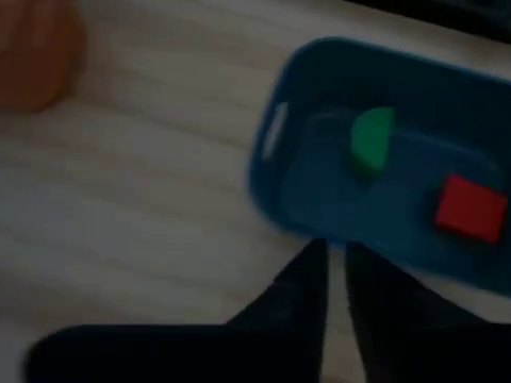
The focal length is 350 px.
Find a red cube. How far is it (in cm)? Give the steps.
Location: (471, 207)
Edge pixels: (438, 198), (503, 220)
Size in the image = sqrt((503 - 438)^2 + (220 - 198)^2) = 69 px
Real size ≈ 3.9 cm
Depth = focal length * real size / size in the image = 350 * 3.9 / 69 = 19.8 cm
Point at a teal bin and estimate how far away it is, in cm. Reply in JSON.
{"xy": [421, 171], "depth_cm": 22.0}
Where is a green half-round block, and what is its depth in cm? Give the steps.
Location: (369, 136)
Edge pixels: (363, 170), (376, 108)
Size in the image = sqrt((376 - 363)^2 + (170 - 108)^2) = 63 px
Real size ≈ 3.8 cm
Depth = focal length * real size / size in the image = 350 * 3.8 / 63 = 21.1 cm
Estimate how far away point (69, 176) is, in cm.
22.4
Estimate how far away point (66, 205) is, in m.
0.22
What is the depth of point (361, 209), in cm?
21.6
